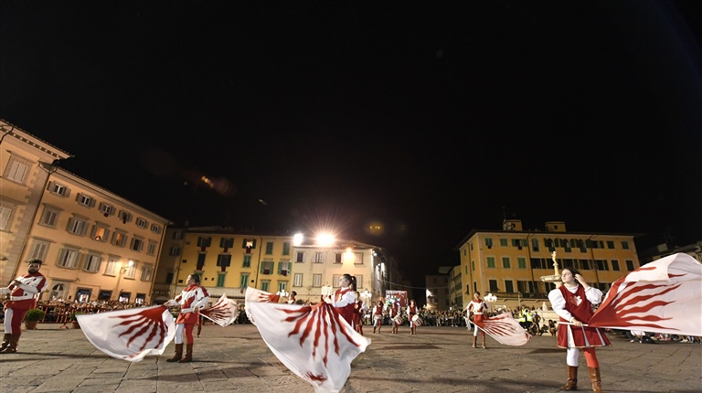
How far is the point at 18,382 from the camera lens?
4.90 meters

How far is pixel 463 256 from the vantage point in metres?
51.8

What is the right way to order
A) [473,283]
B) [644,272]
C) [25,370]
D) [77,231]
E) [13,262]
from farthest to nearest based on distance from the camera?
[473,283]
[77,231]
[13,262]
[25,370]
[644,272]

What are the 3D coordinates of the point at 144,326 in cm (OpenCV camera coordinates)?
(-375, 237, 617)

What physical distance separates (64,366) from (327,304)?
502 centimetres

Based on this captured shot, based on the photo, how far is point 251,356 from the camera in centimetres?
807

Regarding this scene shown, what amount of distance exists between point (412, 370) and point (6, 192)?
27.9m

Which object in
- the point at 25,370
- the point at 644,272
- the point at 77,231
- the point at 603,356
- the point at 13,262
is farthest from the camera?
the point at 77,231

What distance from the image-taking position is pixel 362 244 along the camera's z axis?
140ft

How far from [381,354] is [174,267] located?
40.1m

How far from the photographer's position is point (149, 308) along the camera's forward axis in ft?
21.4

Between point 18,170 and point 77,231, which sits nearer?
point 18,170

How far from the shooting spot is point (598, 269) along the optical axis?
136 feet

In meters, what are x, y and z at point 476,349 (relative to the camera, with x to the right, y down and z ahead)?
(4.19, 5.10, 11.29)

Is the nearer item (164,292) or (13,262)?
(13,262)

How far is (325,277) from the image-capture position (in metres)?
40.3

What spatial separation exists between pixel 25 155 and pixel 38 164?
41.8 inches

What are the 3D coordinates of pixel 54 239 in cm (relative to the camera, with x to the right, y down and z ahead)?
(-2220, 325, 2538)

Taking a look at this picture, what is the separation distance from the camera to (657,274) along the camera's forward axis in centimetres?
437

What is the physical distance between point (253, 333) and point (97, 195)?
73.9ft

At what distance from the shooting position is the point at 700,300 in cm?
424

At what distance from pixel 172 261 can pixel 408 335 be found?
1390 inches

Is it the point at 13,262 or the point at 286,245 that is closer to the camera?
the point at 13,262
